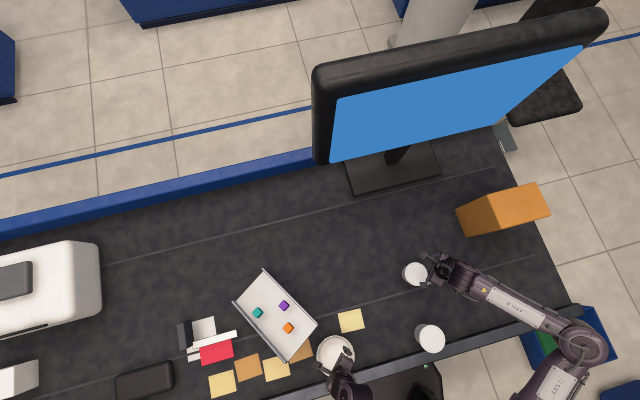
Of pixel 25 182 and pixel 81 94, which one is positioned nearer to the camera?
pixel 25 182

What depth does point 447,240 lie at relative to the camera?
1.275m

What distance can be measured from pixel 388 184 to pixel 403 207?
5.15 inches

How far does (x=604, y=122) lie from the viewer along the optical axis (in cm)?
237.2

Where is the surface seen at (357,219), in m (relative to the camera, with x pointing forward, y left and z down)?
(1.291, -0.173, 0.090)

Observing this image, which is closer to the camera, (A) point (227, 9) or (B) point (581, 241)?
(B) point (581, 241)

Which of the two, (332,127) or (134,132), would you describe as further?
(134,132)

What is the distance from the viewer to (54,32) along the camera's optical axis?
2491 mm

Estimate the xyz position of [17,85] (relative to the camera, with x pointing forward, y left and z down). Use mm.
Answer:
(2348, 2542, -962)

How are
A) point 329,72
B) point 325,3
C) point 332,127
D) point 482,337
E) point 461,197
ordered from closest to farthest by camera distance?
point 329,72 → point 332,127 → point 482,337 → point 461,197 → point 325,3

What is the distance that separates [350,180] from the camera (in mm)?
1297

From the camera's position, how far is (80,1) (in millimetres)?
2584

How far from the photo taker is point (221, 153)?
7.314 ft

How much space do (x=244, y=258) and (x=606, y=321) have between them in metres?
2.532

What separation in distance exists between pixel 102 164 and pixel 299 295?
79.18 inches

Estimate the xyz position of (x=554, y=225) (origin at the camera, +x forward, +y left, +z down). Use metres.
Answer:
(2.135, -1.792, 0.195)

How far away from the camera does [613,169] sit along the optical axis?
2.263 m

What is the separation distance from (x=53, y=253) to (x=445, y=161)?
1.696 m

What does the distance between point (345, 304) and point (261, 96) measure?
6.134 feet

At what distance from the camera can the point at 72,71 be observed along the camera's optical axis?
7.851 ft

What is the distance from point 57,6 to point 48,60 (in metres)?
0.592

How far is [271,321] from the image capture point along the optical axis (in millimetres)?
1101

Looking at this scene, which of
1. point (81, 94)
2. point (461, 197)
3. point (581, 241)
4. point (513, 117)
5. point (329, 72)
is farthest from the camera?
point (81, 94)
